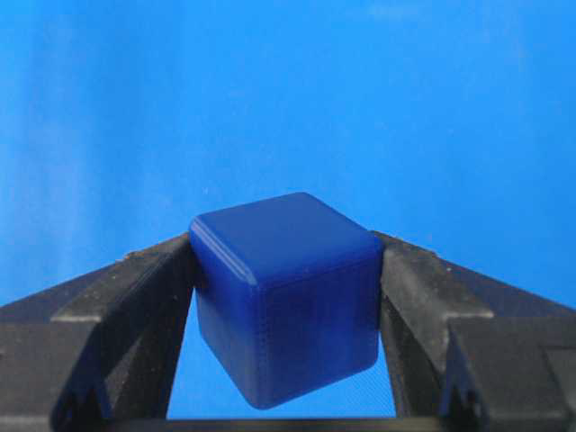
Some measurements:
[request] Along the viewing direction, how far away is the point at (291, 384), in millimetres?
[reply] I'd say 134 mm.
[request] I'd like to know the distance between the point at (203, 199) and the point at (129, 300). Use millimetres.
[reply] Just about 188 mm.
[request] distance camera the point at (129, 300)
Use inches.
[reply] Around 4.1 in.
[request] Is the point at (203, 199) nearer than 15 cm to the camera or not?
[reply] no
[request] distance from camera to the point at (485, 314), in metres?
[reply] Close to 0.095 m.
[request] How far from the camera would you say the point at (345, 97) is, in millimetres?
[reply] The camera is 305 mm from the point at (345, 97).
